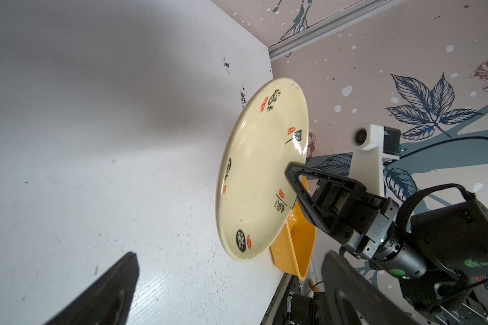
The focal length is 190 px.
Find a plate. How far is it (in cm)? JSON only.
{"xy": [269, 134], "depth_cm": 18.7}
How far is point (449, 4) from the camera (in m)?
0.52
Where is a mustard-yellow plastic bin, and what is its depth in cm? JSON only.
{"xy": [292, 247], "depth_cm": 45.5}
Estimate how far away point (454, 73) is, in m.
0.52
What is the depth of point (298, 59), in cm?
75.4
